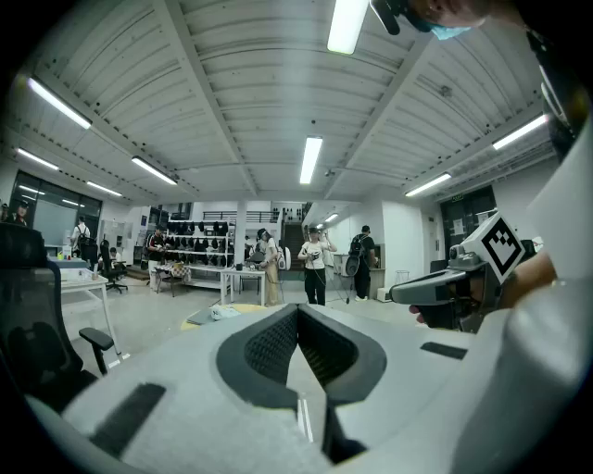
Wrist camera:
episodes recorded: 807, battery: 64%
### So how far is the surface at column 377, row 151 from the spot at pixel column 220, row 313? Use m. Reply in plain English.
Just about 3.15 m.

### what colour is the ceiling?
the ceiling is white.

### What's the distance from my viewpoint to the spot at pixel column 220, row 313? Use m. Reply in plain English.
I'd estimate 0.69 m.

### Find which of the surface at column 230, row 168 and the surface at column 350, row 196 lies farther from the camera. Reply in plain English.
That's the surface at column 350, row 196.

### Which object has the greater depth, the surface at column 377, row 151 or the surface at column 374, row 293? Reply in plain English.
Probably the surface at column 374, row 293.

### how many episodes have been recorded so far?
807 episodes have been recorded so far.

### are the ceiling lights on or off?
switched on

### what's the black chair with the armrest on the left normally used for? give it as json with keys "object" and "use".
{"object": "chair", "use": "sitting on"}

